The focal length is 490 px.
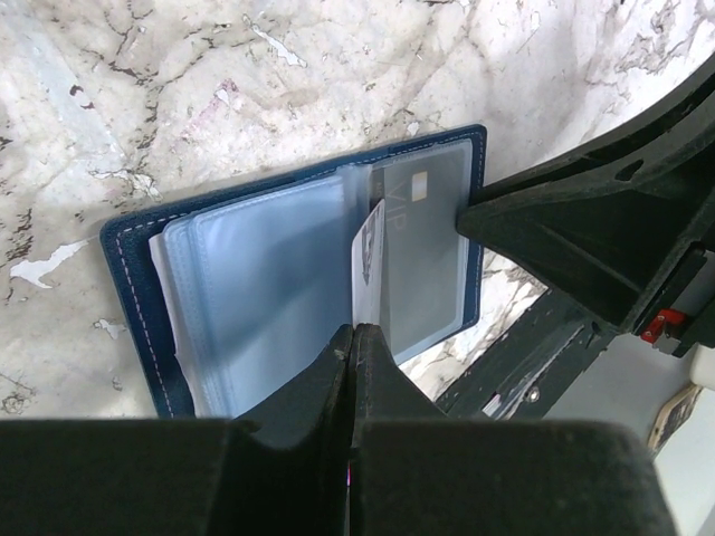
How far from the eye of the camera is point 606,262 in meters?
0.175

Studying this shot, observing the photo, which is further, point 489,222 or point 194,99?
point 489,222

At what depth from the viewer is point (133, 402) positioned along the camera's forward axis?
0.510 ft

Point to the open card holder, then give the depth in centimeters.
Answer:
(259, 280), 16.0 centimeters

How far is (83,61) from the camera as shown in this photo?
0.117 m

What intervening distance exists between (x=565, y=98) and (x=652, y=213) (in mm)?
118

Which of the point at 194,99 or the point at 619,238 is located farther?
the point at 619,238

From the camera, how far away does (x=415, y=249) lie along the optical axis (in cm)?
20.4

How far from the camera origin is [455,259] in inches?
8.82

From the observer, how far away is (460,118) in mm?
203

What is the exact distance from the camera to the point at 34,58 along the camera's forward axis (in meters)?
0.111

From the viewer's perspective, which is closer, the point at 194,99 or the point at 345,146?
the point at 194,99

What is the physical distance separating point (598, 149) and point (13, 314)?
19.3cm

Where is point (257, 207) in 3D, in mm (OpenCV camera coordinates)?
(-31, -19, 152)

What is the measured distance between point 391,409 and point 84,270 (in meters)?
0.097

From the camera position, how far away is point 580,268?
0.185 meters

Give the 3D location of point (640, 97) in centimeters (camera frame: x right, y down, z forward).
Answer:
(18.1, -10.9, 30.0)

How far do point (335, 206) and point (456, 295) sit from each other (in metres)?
0.091
